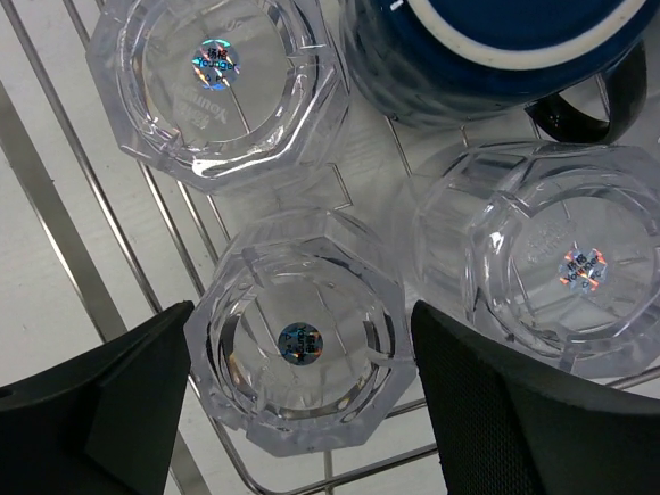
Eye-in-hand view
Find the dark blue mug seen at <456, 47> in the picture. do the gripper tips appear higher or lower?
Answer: Lower.
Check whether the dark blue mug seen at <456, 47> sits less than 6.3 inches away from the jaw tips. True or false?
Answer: True.
